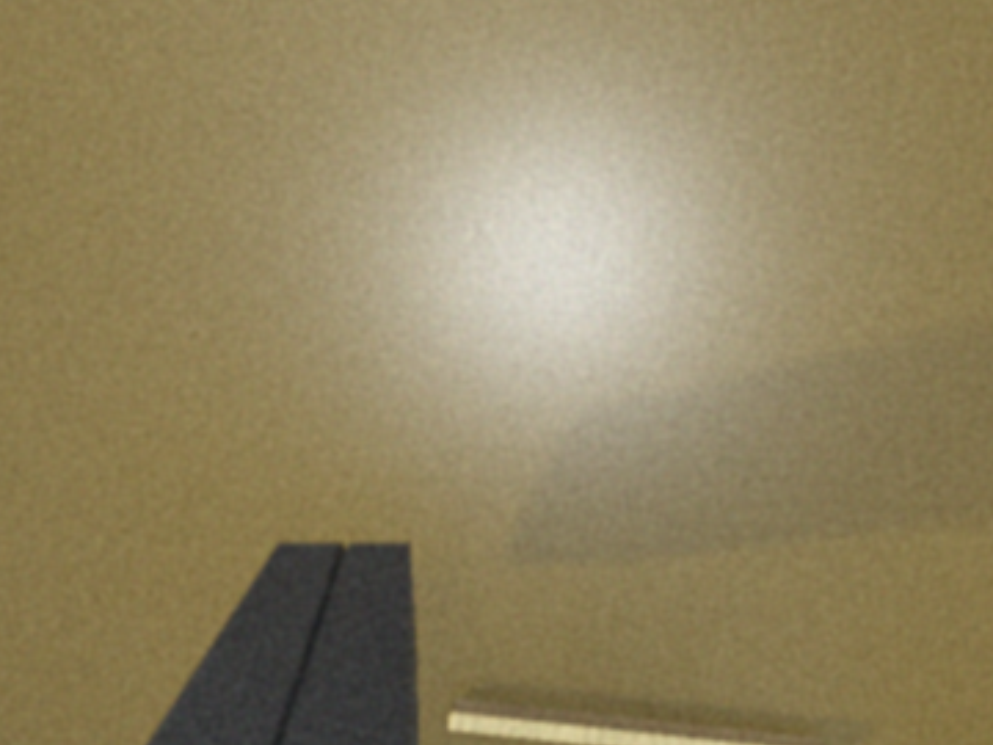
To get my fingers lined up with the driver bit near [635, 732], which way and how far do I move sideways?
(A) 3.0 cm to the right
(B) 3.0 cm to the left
(A)
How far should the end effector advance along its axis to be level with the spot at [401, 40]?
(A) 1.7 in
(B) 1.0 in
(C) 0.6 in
(B)
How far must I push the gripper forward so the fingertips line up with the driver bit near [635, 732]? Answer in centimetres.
0.5 cm
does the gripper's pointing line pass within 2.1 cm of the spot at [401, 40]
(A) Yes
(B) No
(B)
